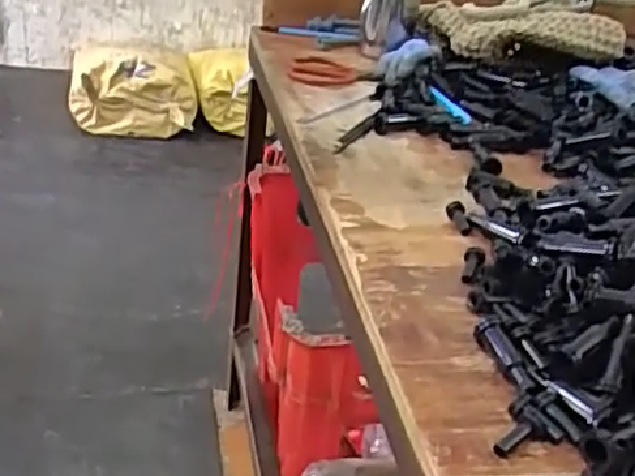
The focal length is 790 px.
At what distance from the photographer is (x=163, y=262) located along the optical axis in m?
1.791

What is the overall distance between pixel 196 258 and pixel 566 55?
974 millimetres

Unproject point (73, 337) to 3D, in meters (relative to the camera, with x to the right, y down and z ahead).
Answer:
(-0.502, 0.204, 1.643)

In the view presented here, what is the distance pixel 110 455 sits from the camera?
1.378 metres

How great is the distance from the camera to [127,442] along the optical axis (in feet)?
4.596

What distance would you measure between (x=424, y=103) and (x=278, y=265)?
470 millimetres

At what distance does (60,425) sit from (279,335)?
0.614m

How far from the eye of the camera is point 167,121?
2394 mm

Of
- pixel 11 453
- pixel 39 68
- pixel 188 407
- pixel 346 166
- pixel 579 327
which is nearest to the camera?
pixel 579 327

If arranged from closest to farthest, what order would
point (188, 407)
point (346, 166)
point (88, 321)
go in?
point (346, 166) → point (188, 407) → point (88, 321)

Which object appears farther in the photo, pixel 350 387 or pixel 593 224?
pixel 350 387

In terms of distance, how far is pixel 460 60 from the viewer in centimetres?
104.8

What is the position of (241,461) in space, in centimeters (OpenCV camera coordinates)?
(-13.3, 39.1, 140.2)

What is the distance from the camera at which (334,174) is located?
804mm

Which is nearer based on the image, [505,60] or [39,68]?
[505,60]

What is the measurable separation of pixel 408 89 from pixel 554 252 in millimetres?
407

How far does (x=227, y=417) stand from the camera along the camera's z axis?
4.865 feet

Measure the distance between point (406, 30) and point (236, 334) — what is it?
593 mm

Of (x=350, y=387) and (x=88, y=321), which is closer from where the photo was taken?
(x=350, y=387)

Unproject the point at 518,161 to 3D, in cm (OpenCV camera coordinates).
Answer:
(22.3, -8.5, 87.9)

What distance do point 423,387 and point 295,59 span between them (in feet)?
2.112

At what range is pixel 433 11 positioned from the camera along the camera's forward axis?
1117mm

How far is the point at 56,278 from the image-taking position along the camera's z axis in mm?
1784
